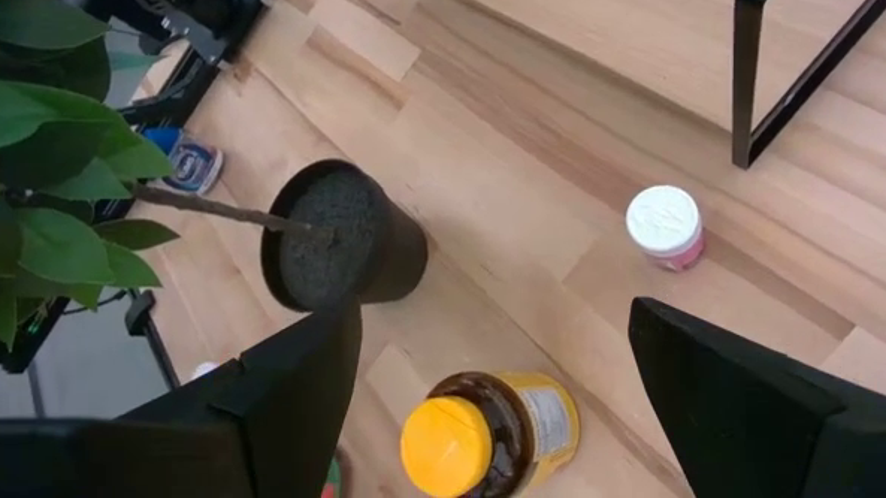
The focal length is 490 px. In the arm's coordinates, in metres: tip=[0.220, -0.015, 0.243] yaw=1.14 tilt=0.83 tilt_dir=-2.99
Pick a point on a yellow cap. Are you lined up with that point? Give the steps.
Yellow cap: at (480, 431)
Spot straight below the gripper: (672, 358)
Gap right in the picture ≈ -0.075 m
Gap up in the picture ≈ -0.038 m
Picture right, in the arm's axes = (cos(yaw), sin(yaw)) = (cos(1.14), sin(1.14)) = (0.418, 0.909)
Picture up, in the arm's axes = (-sin(yaw), cos(yaw)) = (-0.909, 0.418)
Move = gap right × picture right + gap up × picture up = -0.075 × (0.418, 0.909) + (-0.038) × (-0.909, 0.418) = (0.003, -0.084) m
Target = tip + move = (0.220, -0.015) + (0.003, -0.084) = (0.223, -0.099) m
Length of the move = √(0.003² + (-0.084)²) = 0.084 m
Lined up (within 0.02 m)? 0.084 ≥ 0.02, so no
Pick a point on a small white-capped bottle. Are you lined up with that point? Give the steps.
Small white-capped bottle: at (665, 228)
Spot straight below the gripper: (672, 358)
Gap right in the picture ≈ 0.016 m
Gap up in the picture ≈ 0.067 m
Picture right, in the arm's axes = (cos(yaw), sin(yaw)) = (cos(1.14), sin(1.14)) = (0.418, 0.909)
Picture up, in the arm's axes = (-sin(yaw), cos(yaw)) = (-0.909, 0.418)
Move = gap right × picture right + gap up × picture up = 0.016 × (0.418, 0.909) + 0.067 × (-0.909, 0.418) = (-0.054, 0.043) m
Target = tip + move = (0.220, -0.015) + (-0.054, 0.043) = (0.166, 0.028) m
Length of the move = √((-0.054)² + 0.043²) = 0.069 m
Lined up (within 0.02 m)? 0.069 ≥ 0.02, so no
